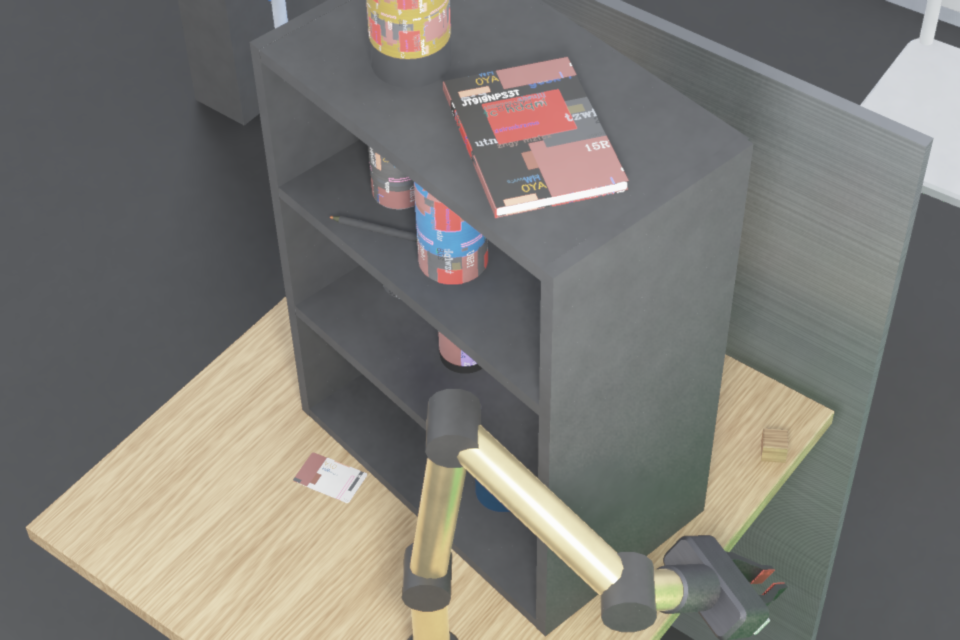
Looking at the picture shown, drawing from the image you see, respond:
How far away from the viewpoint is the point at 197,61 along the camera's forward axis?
4.13 metres

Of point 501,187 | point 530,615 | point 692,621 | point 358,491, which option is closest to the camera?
point 501,187

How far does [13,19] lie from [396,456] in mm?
2572

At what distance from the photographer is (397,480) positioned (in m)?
2.31

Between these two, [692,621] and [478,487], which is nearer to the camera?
[478,487]

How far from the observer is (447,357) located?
7.065 ft

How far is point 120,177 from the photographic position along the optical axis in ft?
13.35

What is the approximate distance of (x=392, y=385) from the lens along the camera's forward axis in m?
2.15

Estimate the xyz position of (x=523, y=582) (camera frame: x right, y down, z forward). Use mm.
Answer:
(55, 331, 2204)

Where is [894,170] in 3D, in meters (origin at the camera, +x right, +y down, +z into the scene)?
(0.519, -0.187, 2.192)

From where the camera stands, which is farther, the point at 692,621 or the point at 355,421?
the point at 692,621

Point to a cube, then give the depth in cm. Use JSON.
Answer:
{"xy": [774, 445], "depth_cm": 232.5}

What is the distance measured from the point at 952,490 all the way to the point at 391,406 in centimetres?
148.3

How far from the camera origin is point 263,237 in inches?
154.66

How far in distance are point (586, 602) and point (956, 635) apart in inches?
50.01

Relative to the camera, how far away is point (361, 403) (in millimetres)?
2405

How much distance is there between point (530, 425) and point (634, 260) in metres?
0.39

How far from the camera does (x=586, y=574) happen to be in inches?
69.45
